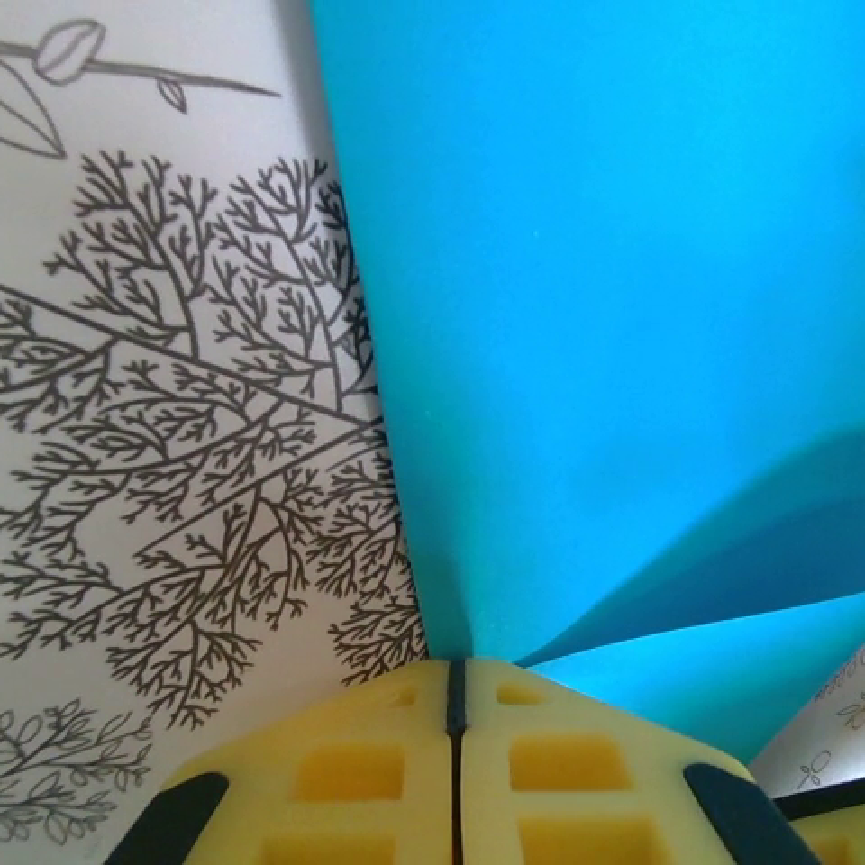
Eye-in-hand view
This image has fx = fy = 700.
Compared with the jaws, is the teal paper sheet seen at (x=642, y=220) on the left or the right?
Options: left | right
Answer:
right
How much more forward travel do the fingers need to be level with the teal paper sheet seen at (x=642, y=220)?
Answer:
0.018 meters
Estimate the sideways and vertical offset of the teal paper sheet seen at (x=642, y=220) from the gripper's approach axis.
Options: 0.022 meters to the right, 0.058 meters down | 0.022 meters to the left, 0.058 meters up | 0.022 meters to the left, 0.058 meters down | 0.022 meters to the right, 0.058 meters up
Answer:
0.022 meters to the right, 0.058 meters up
